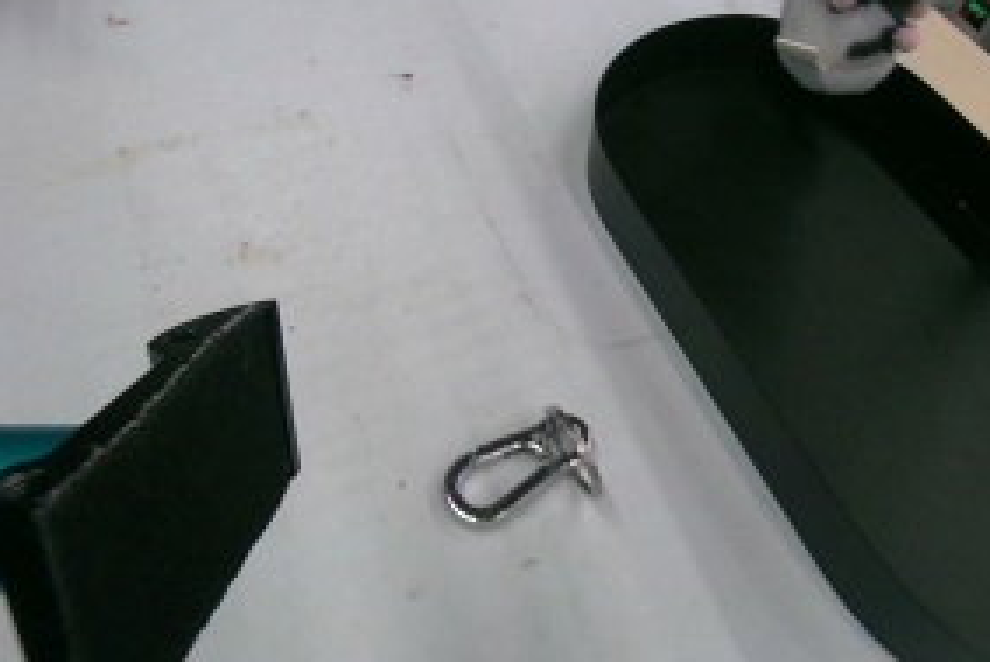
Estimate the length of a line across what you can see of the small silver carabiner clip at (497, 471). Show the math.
Actual span ~ 4.6 cm
Opposite edges: (446, 485), (592, 446)
Apparent span = sqrt((592 - 446)**2 + (485 - 446)**2) = 151 px
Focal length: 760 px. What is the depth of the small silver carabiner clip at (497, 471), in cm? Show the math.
Depth = focal length * actual span / apparent span = 760 * 4.6 / 151 = 23.2 cm
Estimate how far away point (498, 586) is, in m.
0.214
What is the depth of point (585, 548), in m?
0.223
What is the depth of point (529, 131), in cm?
32.9
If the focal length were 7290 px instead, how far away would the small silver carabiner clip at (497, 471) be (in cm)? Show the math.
Depth = focal length * actual span / apparent span = 7290 * 4.6 / 151 = 222.1 cm
